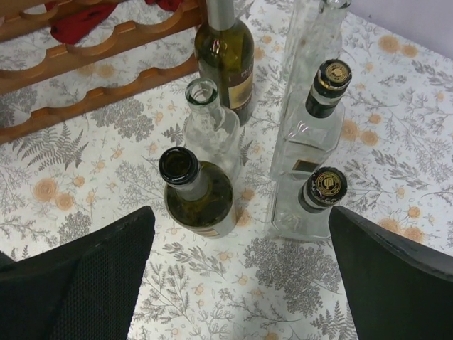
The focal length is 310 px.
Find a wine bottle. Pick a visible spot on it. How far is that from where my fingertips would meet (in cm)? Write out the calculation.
Where the fingertips would meet: pixel (243, 212), depth ≈ 14.9 cm
Wine bottle: pixel (223, 43), depth ≈ 34.7 cm
Ahead = object depth − fingertip depth = 34.7 − 14.9 = 19.8 cm
Right of the fingertips ≈ -2.3 cm
Down from the fingertips ≈ -16.7 cm
Total distance = √(ahead² + right² + down²) = √(19.8² + (-2.3)² + (-16.7)²) = 26.0 cm
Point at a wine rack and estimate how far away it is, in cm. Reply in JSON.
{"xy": [67, 57], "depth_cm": 41.9}
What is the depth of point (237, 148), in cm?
38.3
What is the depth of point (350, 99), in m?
0.558
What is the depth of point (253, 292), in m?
0.472
